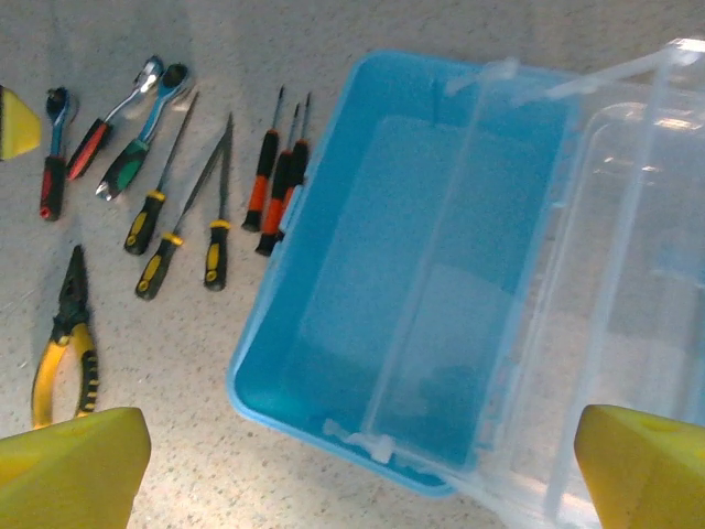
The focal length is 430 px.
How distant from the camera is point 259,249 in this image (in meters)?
0.354

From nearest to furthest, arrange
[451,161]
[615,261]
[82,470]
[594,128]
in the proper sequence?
[82,470]
[594,128]
[615,261]
[451,161]

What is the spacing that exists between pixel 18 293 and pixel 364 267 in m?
0.336

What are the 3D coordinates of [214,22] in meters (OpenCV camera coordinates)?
(-0.146, -0.257, 0.446)

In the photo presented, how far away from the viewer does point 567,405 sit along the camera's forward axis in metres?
0.290

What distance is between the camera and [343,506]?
302 millimetres

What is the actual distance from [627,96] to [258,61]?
324 millimetres

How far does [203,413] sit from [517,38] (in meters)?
0.410

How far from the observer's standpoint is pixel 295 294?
323 millimetres

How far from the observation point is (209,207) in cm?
38.8

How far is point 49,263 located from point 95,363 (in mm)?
120

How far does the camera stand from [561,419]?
28.9 centimetres

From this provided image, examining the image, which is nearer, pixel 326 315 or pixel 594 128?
pixel 594 128

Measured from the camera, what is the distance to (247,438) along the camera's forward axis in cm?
32.8

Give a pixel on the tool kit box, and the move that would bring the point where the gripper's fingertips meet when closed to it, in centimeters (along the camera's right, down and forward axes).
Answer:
[375,277], offset (1.5, -2.8, 24.3)

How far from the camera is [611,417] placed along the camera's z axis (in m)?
0.082

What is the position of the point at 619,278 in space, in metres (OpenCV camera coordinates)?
(0.189, 0.007, 0.304)
